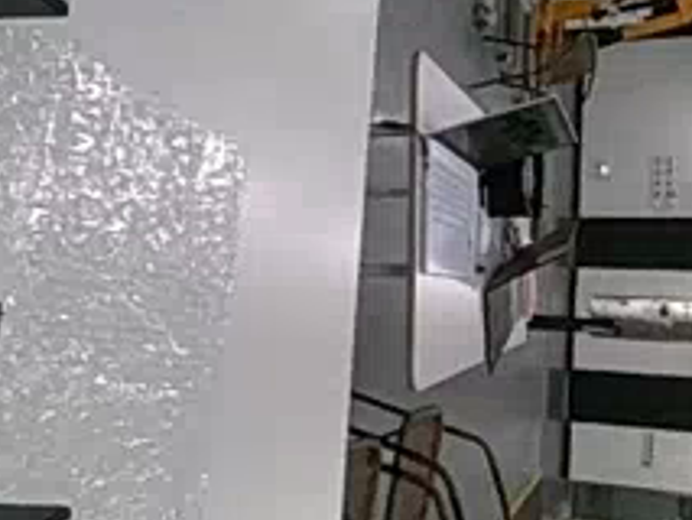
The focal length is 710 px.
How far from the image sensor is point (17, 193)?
1.018 feet

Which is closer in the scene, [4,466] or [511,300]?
[4,466]

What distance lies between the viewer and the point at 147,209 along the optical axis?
38.3 centimetres

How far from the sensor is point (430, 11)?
364.7 centimetres

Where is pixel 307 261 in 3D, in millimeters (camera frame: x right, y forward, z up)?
(-31, 590, -1)

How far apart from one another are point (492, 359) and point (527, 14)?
15.528 ft

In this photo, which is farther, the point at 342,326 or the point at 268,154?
the point at 342,326

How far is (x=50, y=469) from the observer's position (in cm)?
33.1

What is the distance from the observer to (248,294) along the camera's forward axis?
0.509m

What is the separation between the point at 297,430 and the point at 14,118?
349mm

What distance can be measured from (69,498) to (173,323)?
0.104 meters

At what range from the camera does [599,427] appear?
895.0 cm

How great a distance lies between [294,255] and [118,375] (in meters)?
0.224

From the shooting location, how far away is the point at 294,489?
574 millimetres

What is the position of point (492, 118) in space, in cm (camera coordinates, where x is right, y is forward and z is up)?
(25.3, 119.8, 24.4)

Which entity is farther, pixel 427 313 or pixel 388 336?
pixel 388 336

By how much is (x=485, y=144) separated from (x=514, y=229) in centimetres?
68.5

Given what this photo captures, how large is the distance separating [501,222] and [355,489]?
2.475 ft

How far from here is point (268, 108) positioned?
1.732 ft

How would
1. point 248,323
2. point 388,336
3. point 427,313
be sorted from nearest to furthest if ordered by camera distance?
point 248,323, point 427,313, point 388,336

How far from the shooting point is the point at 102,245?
35.5cm

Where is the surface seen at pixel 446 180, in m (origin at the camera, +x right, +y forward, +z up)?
(0.190, 1.313, 0.149)

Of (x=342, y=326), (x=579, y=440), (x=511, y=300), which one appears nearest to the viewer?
(x=342, y=326)
